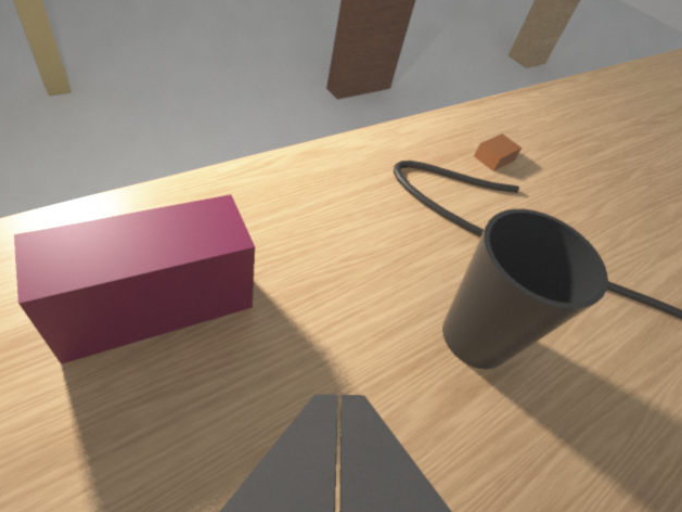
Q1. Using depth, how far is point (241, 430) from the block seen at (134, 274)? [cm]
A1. about 9.6 centimeters

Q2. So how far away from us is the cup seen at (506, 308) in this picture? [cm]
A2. about 22.0 centimeters

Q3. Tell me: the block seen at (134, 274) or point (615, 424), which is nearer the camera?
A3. the block seen at (134, 274)

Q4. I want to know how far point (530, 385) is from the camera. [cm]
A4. about 27.6 centimeters

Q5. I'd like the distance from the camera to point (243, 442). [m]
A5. about 0.224 meters

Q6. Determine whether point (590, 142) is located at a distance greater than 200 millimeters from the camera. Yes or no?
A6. yes

